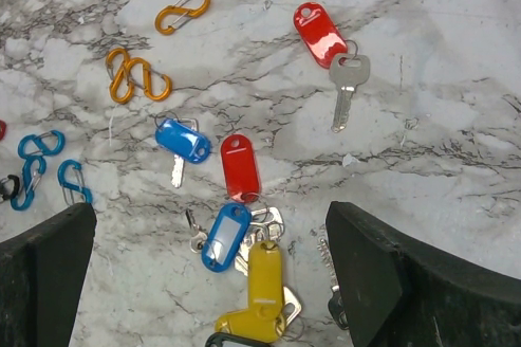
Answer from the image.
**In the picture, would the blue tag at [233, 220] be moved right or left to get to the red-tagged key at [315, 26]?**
Right.

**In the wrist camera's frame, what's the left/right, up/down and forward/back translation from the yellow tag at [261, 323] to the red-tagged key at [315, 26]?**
Right 3.8cm / up 18.9cm / forward 2.2cm.

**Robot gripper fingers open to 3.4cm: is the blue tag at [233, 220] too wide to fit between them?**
No.

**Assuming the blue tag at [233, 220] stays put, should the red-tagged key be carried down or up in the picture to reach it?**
Down.

